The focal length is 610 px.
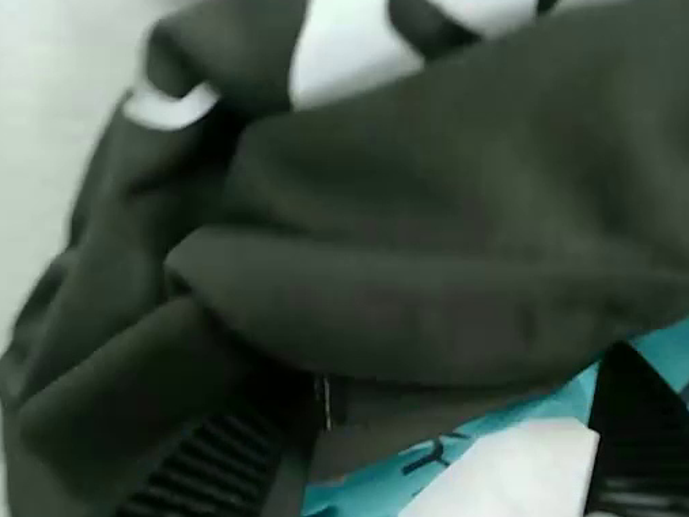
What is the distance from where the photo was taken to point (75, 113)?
0.501 feet

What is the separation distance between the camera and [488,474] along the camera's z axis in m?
0.173

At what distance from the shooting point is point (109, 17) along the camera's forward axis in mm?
146

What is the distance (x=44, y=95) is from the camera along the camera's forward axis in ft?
0.500

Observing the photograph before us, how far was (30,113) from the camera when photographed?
0.154m

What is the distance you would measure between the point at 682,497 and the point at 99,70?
0.146 m

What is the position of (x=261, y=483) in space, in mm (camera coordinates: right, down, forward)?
(-12, 33, 91)

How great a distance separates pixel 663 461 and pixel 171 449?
2.85 inches

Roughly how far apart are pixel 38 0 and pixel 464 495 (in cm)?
16.8

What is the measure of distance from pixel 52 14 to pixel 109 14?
0.044ft

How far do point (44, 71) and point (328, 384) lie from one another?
0.101 meters

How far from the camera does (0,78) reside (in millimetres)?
152

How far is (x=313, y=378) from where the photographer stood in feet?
0.388

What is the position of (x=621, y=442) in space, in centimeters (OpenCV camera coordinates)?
(4.2, 2.8, 9.2)

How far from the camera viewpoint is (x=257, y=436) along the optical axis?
0.327 ft

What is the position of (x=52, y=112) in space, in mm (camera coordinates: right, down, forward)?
(-70, -35, 153)

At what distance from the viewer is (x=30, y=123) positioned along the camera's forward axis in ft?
0.506
